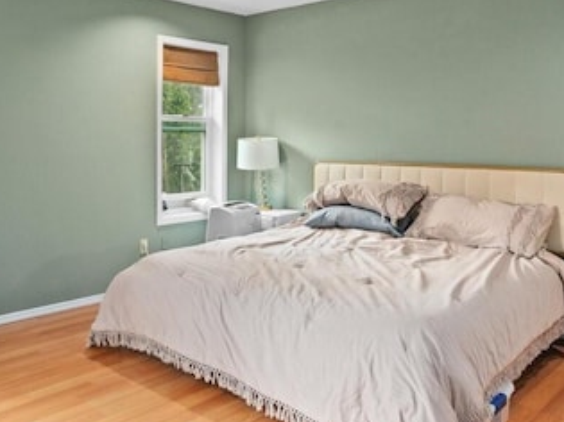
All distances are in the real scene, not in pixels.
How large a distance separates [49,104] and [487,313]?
10.3ft

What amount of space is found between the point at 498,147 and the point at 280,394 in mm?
2502

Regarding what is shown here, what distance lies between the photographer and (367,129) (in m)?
4.94

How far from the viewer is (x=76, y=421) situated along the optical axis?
277cm

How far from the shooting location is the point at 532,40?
406cm

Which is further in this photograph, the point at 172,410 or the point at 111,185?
the point at 111,185

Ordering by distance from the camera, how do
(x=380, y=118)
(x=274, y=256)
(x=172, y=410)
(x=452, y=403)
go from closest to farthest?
(x=452, y=403), (x=172, y=410), (x=274, y=256), (x=380, y=118)

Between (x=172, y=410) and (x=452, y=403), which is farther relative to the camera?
(x=172, y=410)

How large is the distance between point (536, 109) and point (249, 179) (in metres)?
2.65

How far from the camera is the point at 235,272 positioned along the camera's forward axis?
124 inches

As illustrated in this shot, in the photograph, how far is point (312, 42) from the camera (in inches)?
204

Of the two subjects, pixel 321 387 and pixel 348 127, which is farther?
pixel 348 127

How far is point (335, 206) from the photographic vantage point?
4.49m

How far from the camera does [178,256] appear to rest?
3.48 metres

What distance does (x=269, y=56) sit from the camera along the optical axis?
5515 millimetres

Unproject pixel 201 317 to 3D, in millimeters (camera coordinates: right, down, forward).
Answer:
(-424, 535, 3096)

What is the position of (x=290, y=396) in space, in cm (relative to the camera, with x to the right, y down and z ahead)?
(3, 79, 272)

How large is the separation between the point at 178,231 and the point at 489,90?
2.75 metres

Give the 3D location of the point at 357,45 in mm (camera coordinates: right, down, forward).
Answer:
(624, -1402, 4913)

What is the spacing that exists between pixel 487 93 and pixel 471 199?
2.56ft

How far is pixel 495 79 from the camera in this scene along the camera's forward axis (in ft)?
13.9

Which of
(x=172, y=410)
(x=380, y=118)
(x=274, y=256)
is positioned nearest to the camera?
(x=172, y=410)

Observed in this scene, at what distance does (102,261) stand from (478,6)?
340 cm
